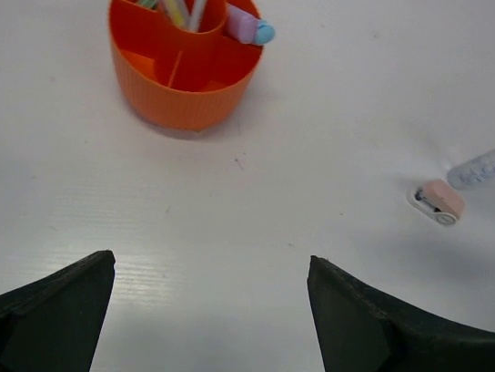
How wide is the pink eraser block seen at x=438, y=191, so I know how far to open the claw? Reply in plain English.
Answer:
The pink eraser block seen at x=438, y=191 is roughly 2.6 cm across.
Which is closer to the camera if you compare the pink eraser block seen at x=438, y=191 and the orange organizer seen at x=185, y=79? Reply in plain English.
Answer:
The pink eraser block seen at x=438, y=191 and the orange organizer seen at x=185, y=79 differ in depth, and the closer of them is the orange organizer.
